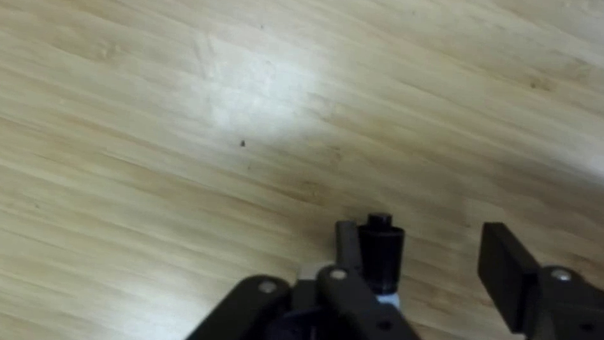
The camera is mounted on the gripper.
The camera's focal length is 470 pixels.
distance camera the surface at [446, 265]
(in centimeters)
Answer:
17.6 cm
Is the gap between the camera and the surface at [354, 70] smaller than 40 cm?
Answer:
Yes
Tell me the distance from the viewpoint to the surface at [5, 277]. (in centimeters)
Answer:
17.9 cm
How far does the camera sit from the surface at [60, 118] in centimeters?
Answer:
17.4 cm
